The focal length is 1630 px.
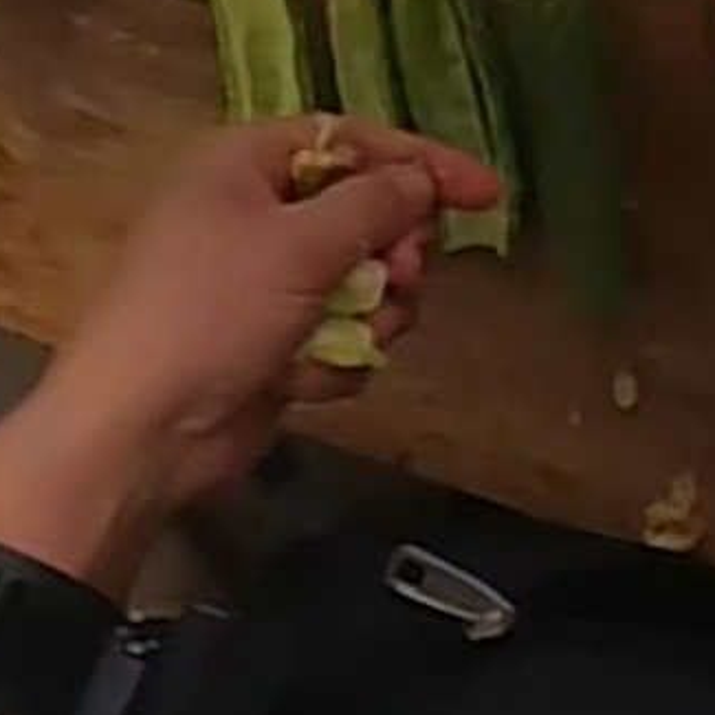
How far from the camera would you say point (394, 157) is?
44.7 centimetres

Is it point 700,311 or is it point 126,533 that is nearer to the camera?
point 126,533

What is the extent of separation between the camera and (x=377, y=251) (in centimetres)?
43.5

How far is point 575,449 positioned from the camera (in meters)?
0.579

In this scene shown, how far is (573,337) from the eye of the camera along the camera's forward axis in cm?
57.3

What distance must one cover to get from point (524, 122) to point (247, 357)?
19.2 cm

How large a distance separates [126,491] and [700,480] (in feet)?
0.855

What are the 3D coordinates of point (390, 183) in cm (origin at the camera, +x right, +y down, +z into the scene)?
(0.9, -4.6, 43.6)

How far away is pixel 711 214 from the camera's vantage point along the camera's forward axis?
1.917 ft

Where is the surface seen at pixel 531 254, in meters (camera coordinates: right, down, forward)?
(0.061, -0.036, 0.567)

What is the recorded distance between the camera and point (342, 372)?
43.6 centimetres

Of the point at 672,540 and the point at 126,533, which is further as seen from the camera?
the point at 672,540

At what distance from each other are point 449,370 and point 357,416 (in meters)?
0.036

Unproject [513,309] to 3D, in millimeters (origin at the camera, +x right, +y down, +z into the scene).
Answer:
(55, -17, 569)

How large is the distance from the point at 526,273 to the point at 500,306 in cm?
1.5

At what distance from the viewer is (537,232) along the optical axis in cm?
56.5

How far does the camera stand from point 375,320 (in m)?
0.437

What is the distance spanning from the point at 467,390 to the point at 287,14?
0.469 feet

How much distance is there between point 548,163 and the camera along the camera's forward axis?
1.839 feet

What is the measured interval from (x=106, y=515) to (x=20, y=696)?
0.046 metres
